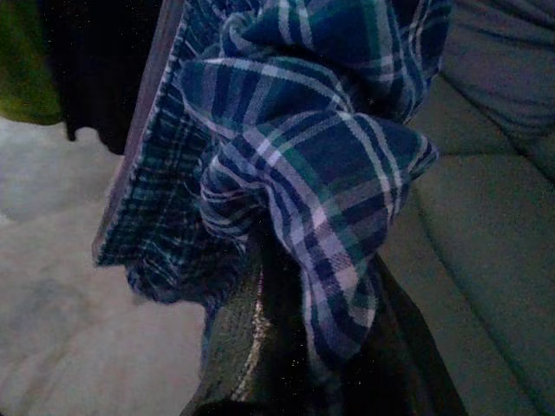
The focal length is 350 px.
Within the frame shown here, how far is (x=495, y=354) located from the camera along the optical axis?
1.227 feet

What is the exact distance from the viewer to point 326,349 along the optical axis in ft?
0.187

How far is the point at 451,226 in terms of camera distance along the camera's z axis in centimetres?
47.5

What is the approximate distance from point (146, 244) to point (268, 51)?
0.098 m

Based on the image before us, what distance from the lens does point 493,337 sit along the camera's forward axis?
1.295 feet

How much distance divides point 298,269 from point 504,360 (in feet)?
1.382

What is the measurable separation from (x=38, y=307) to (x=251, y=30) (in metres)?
0.867

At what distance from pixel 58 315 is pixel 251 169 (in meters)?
0.838

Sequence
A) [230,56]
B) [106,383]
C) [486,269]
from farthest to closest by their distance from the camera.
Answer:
[106,383]
[486,269]
[230,56]

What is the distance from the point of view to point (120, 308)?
753mm

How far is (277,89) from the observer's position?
69 mm

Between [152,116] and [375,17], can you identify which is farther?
[152,116]

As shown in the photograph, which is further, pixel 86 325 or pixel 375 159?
pixel 86 325

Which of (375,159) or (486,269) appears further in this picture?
(486,269)

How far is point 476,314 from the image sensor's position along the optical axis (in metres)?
0.407

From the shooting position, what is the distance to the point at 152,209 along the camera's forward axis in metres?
0.131

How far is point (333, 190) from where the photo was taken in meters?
0.057

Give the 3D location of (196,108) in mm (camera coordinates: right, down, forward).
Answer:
(-20, -23, 84)

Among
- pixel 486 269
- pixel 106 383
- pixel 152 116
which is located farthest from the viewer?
pixel 106 383

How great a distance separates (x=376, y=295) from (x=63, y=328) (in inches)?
32.85

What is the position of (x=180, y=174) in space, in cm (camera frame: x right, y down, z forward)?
(-3.5, -1.0, 12.5)

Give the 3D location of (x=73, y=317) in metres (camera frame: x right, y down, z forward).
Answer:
(-0.431, 0.240, 0.730)

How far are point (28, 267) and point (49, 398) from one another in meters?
0.296
